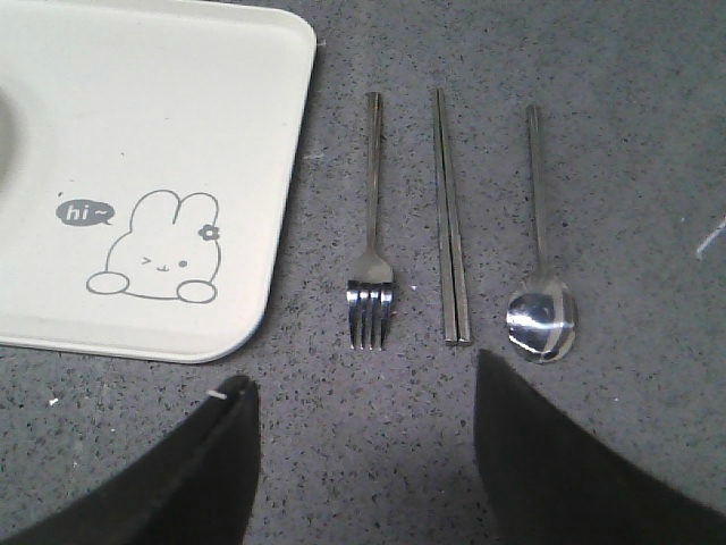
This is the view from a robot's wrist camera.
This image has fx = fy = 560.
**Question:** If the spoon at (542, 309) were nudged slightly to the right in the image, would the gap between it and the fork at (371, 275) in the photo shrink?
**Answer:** no

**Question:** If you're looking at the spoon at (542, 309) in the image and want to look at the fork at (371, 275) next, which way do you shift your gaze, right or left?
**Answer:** left

